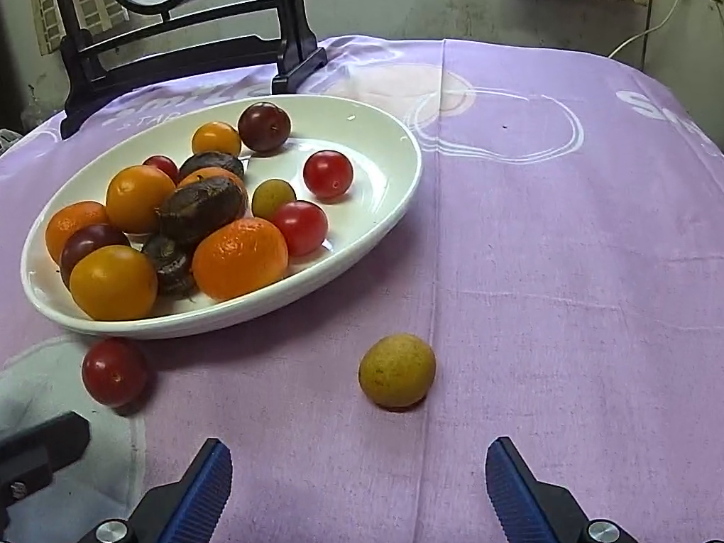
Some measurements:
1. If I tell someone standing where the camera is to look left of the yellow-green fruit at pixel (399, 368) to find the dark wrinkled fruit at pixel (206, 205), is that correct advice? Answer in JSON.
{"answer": "yes"}
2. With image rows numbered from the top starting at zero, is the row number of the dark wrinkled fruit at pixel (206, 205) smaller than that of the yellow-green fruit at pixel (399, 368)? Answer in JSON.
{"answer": "yes"}
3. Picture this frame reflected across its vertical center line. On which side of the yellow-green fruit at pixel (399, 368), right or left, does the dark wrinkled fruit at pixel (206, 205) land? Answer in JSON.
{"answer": "right"}
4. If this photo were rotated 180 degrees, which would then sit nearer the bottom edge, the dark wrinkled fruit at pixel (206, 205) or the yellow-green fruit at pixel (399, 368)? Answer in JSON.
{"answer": "the dark wrinkled fruit"}
